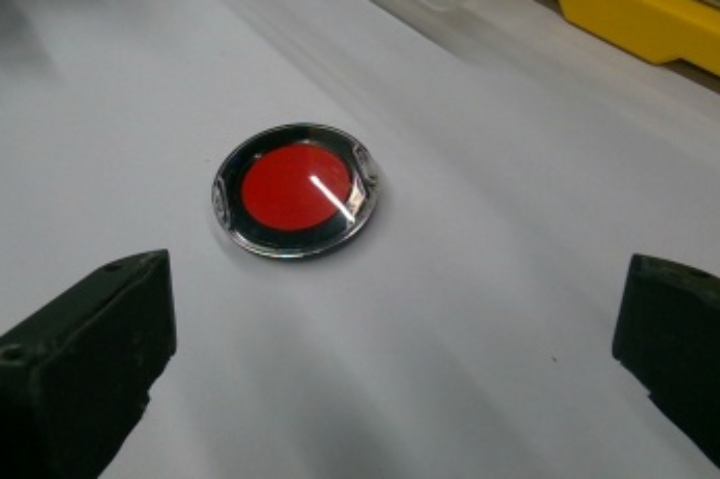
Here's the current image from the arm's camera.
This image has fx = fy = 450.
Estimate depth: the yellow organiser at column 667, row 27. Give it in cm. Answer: 19.1 cm
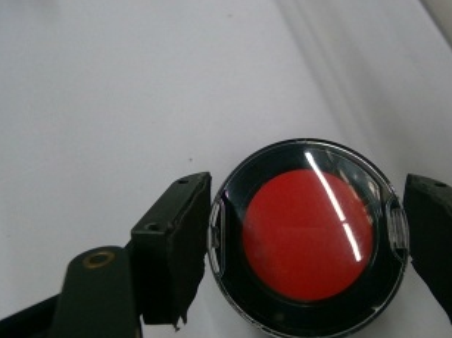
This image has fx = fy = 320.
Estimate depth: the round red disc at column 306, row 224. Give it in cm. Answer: 8.4 cm
